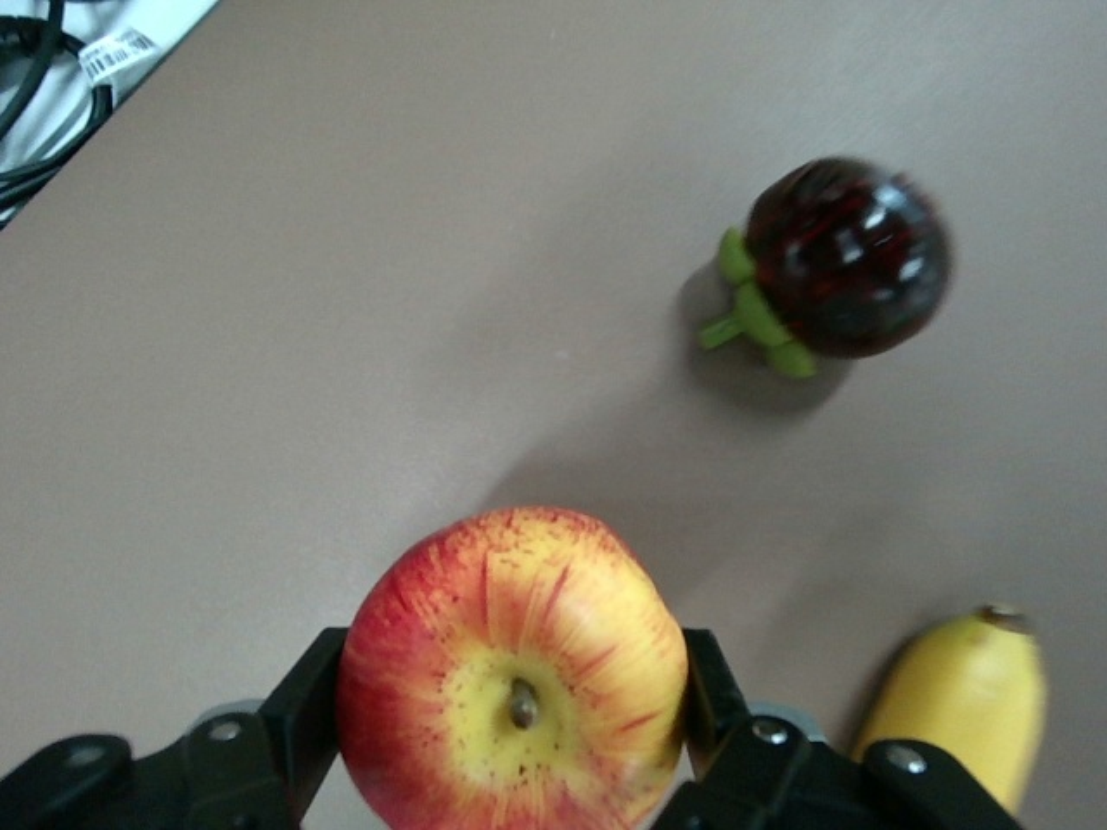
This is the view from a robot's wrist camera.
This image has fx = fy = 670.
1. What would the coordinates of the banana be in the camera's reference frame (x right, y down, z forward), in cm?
(12.1, 8.1, 20.0)
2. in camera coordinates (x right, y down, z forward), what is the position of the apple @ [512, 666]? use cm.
(-0.9, 4.5, 12.4)
